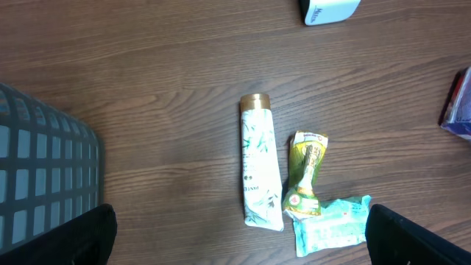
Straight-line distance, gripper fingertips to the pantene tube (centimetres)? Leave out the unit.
26.9
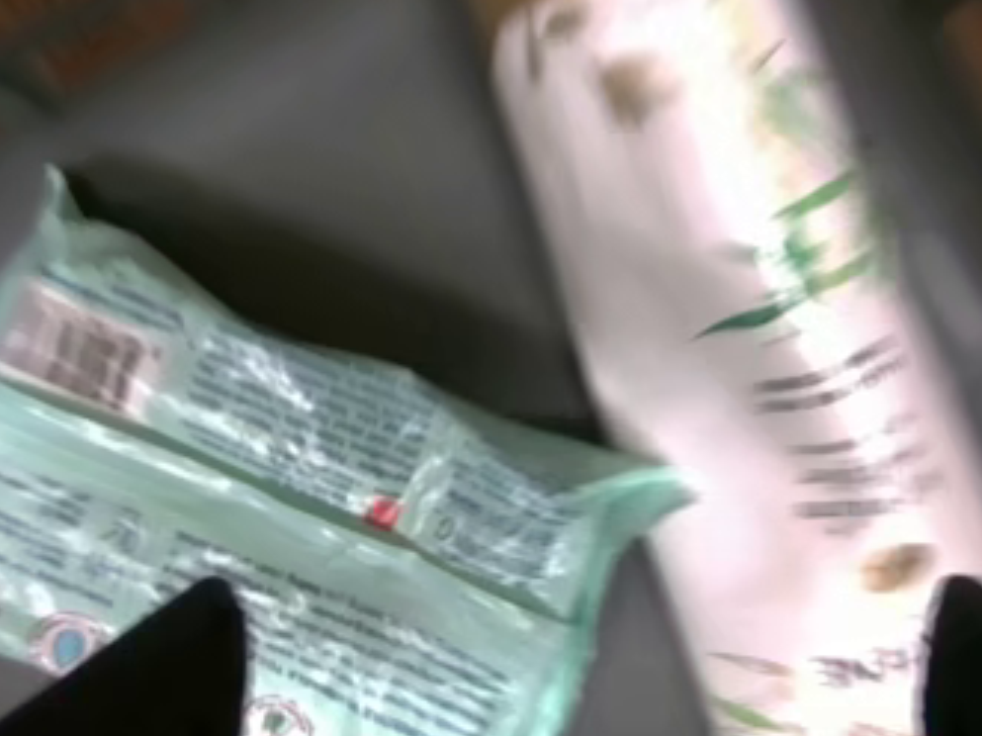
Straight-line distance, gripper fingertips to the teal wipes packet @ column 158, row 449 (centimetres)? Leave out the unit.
9.4
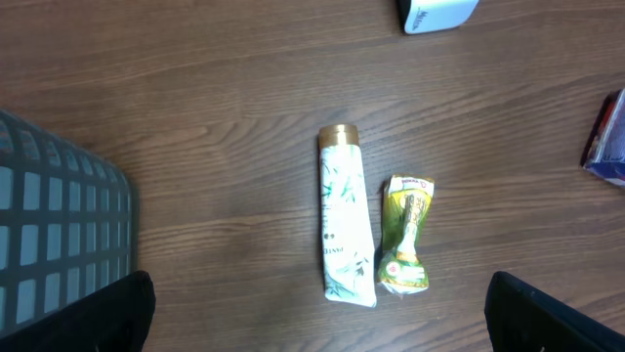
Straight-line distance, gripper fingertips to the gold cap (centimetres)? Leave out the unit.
29.4
